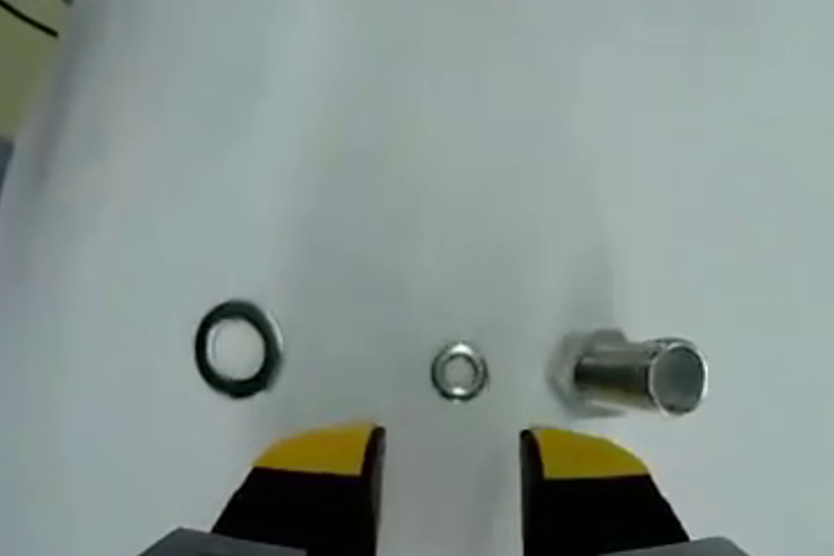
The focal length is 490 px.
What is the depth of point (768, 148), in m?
0.187
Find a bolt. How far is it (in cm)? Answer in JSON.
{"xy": [635, 373], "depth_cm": 10.6}
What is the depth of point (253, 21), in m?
0.205
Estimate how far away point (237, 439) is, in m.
0.154
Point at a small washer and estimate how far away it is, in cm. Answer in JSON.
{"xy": [458, 373], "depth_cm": 16.2}
